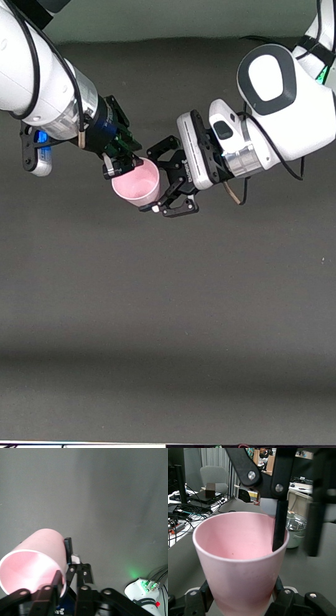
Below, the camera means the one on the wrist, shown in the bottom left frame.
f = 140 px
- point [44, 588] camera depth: 0.12 m
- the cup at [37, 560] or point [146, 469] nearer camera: The cup at [37, 560]
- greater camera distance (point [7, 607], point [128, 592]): Point [128, 592]
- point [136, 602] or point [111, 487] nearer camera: Point [111, 487]
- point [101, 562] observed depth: 0.71 m
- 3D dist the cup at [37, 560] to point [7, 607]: 0.12 m
